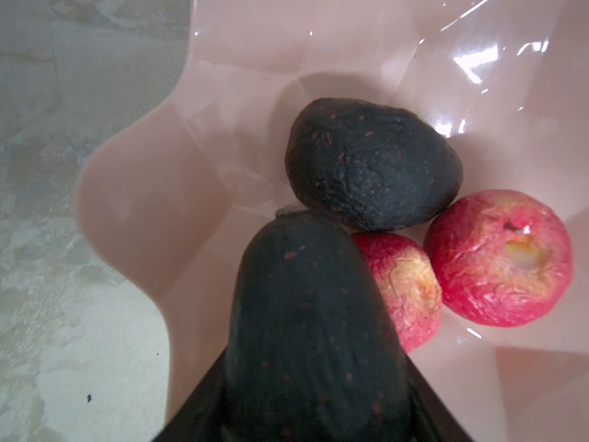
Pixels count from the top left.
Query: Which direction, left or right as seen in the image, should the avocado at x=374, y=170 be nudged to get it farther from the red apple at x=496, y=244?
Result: left
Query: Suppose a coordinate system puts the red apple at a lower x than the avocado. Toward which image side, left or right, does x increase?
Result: left
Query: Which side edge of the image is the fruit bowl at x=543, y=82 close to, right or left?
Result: right
